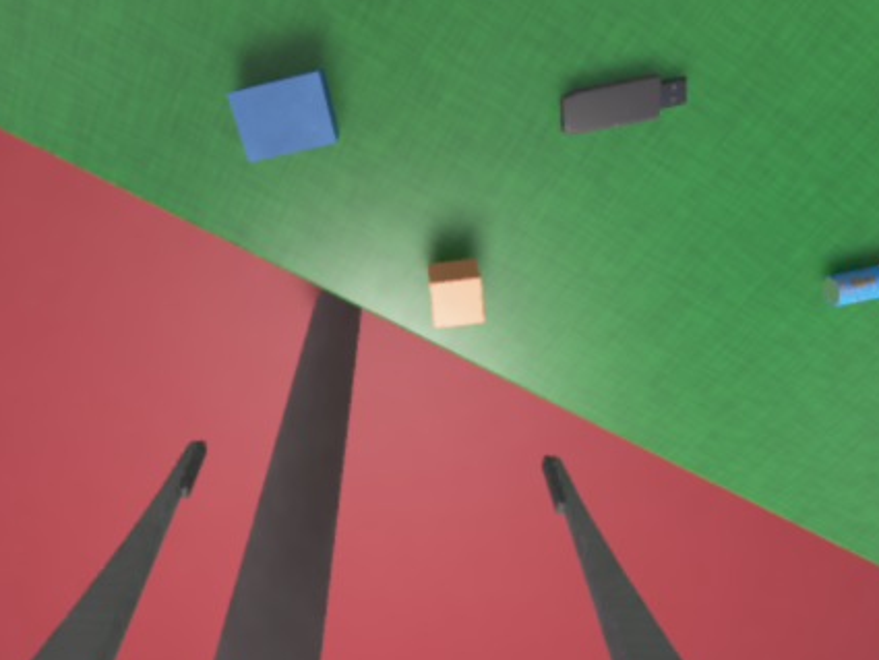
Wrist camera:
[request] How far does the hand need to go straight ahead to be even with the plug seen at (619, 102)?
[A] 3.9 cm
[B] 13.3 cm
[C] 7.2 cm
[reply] B
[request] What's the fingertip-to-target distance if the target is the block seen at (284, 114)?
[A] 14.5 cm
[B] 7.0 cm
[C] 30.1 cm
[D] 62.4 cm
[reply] A
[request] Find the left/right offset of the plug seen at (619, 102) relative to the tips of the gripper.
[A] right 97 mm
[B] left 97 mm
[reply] A
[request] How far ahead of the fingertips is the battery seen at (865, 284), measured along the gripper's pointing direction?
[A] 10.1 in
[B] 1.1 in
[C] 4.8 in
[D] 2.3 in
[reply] C
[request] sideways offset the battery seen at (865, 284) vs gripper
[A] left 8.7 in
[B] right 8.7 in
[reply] B
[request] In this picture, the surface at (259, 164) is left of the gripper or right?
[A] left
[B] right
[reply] A
